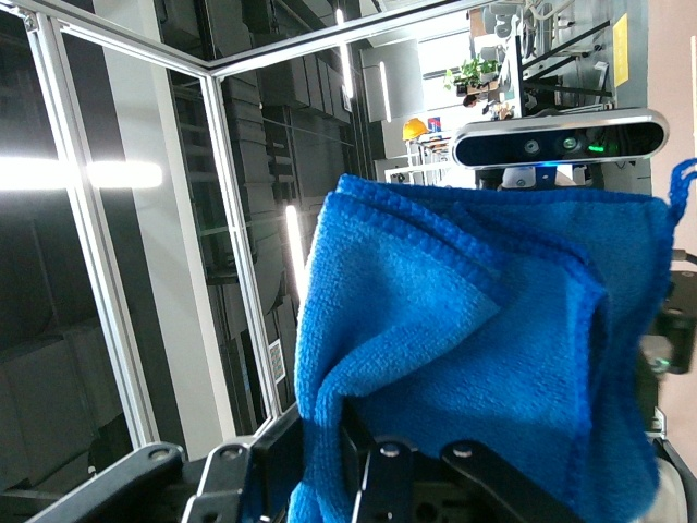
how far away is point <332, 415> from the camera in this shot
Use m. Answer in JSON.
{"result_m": 0.123}
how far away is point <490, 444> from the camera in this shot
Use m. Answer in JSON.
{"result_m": 0.128}
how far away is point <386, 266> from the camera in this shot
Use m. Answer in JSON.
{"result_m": 0.128}
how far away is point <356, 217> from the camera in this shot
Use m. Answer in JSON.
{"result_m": 0.128}
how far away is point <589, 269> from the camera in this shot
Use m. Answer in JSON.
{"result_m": 0.129}
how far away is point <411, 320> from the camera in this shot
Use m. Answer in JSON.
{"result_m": 0.126}
